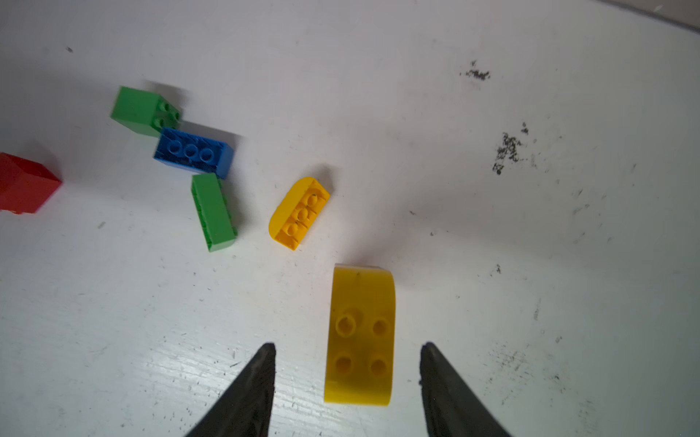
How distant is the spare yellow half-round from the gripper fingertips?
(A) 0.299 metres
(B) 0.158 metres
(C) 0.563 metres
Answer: (B) 0.158 metres
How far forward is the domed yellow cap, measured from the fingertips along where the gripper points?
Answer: 0.015 metres
